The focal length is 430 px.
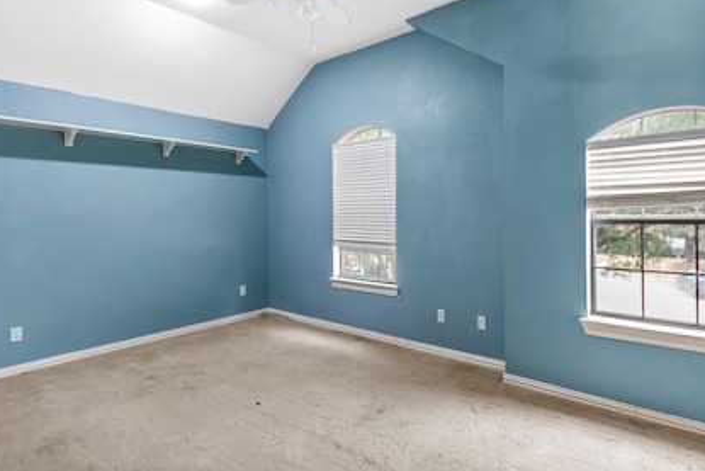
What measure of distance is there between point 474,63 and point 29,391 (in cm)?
440

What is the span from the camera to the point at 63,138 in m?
4.24

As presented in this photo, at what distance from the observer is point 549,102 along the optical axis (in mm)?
2974

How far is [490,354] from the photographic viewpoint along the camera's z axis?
3.73 m

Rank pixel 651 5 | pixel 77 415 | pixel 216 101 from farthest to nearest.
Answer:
pixel 216 101 → pixel 77 415 → pixel 651 5

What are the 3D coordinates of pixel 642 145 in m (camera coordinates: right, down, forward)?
(1.92, -0.59, 2.62)

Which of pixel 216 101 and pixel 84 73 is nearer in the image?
pixel 84 73

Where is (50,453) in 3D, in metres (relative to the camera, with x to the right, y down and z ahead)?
(-1.69, 1.22, 2.75)

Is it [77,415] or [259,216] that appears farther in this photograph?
[259,216]

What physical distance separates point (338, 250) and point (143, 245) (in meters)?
2.02

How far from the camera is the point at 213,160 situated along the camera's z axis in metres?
5.30

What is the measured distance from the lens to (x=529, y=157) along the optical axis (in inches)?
123

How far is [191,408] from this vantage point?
3.23 meters

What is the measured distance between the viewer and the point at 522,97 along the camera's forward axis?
3.12 meters

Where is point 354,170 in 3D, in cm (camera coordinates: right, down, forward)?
(5, -72, 472)

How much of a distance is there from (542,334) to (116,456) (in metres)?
2.81

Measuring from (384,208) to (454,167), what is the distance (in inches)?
36.2

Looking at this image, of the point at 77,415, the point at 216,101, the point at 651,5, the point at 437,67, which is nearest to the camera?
the point at 651,5

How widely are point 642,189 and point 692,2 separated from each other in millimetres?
1156

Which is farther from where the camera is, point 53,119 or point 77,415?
point 53,119

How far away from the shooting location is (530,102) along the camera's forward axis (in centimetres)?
307

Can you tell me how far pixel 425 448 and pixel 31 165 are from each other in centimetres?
400

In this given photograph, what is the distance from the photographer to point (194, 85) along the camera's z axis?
183 inches
